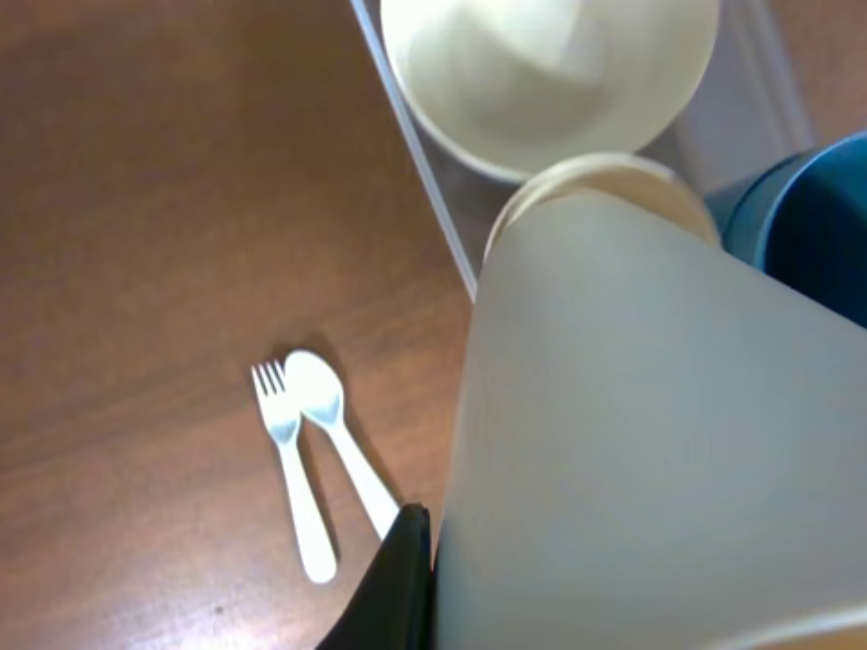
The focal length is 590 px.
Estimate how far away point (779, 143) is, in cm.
38.7
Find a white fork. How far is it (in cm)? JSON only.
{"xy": [277, 407], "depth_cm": 40.1}
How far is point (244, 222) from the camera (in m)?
0.39
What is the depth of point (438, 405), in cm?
40.7
